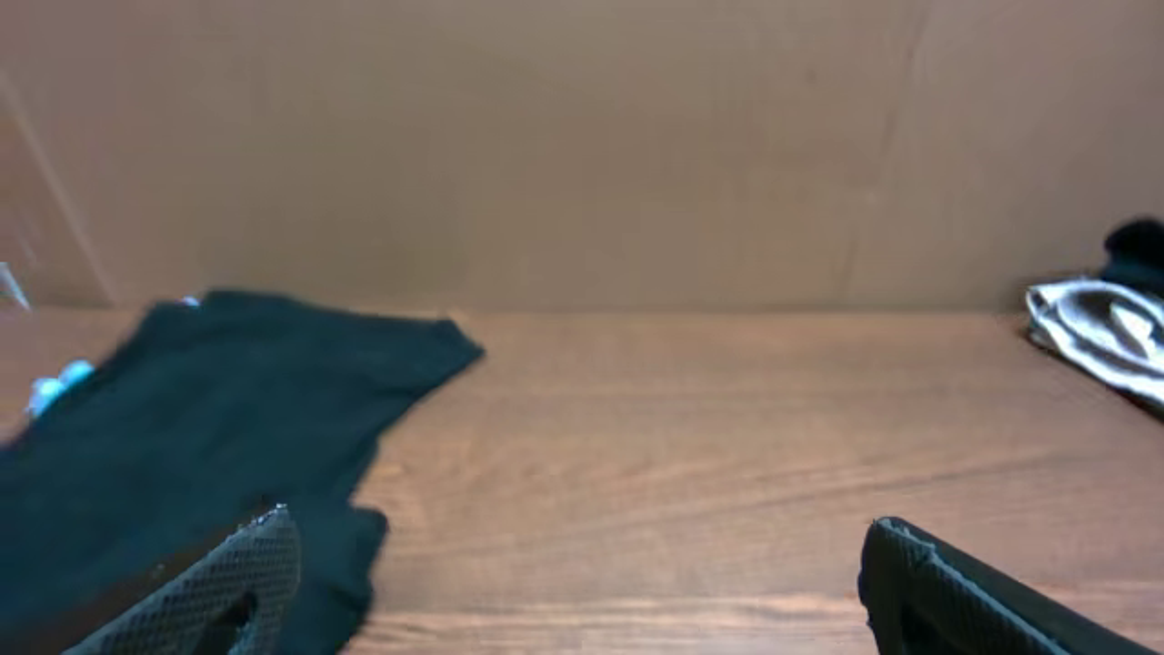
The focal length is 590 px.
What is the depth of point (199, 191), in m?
0.556
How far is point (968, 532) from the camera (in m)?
0.400
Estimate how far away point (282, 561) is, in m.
0.092
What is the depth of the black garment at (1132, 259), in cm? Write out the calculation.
Actual span ≈ 6.3 cm
Opposite edges: (1132, 221), (1132, 286)
Apparent span = 286 - 221 = 65 px
Distance = focal length · actual span / apparent span = 590 · 6.3 / 65 = 57.2 cm
